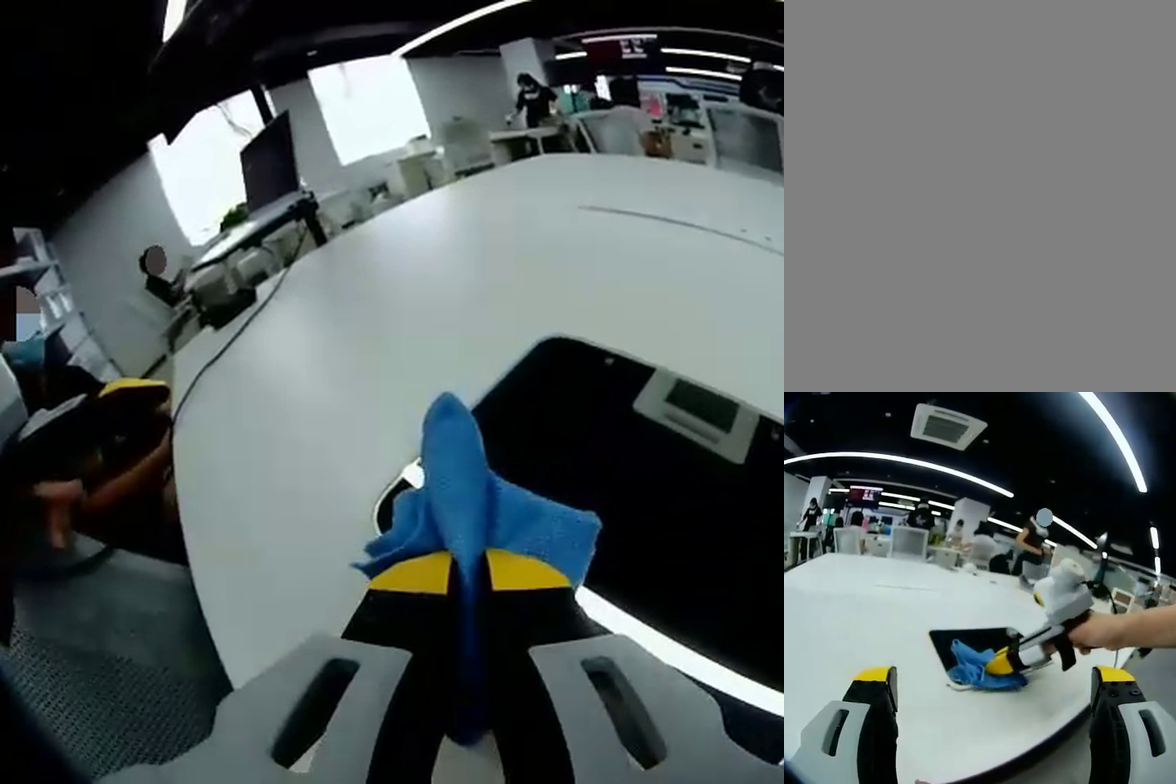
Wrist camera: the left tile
point (233, 584) further than 7 centimetres from cam
Write 1 for yes and 0 for no. 1
Between the cleaning cloth near (472, 505) and point (355, 421), which is at greater depth? Point (355, 421)
From where this photo was taken, how far away is point (273, 577)? About 15.7 centimetres
closer one? point (477, 568) / point (186, 316) Point (477, 568)
From the camera's point of view, which is nearer: point (416, 115) or point (707, 397)? Point (707, 397)
Estimate, in the real 3D scene, the distance from the cleaning cloth near (472, 505) to point (233, 584). About 15.1 centimetres
